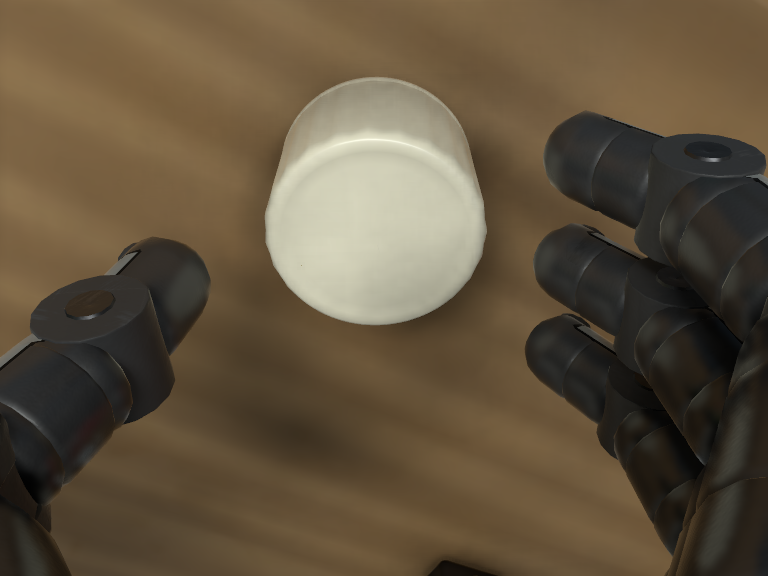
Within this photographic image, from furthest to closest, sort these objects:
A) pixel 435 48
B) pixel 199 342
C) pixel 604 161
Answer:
pixel 199 342, pixel 435 48, pixel 604 161

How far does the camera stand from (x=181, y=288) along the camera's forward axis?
124 millimetres

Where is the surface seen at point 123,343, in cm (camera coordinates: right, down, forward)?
(-4.3, 0.9, 10.7)

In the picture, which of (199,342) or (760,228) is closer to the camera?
(760,228)

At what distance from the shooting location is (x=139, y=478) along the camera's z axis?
24.2 cm

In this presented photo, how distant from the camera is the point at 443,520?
25.7 centimetres

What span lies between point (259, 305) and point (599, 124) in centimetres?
11.8

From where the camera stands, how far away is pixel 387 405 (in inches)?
8.71

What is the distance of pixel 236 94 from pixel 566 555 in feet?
0.725

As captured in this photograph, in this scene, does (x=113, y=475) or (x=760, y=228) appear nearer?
(x=760, y=228)

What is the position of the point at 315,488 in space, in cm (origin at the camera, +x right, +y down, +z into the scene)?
(-2.6, 7.5, 24.5)

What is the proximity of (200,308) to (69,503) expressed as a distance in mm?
165

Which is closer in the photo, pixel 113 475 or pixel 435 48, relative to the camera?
pixel 435 48

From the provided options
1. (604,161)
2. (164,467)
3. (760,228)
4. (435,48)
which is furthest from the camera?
(164,467)

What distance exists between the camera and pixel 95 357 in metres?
0.103

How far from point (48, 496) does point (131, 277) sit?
3.9 cm

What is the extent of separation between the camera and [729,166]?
0.095 meters

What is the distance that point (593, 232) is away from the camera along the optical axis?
5.06 inches

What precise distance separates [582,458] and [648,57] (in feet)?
0.463

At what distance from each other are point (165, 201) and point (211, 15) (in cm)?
5.1

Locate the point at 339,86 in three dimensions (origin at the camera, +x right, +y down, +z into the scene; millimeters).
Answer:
(-11, -49, 159)

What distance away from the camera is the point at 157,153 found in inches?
6.69

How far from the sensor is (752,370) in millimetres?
65
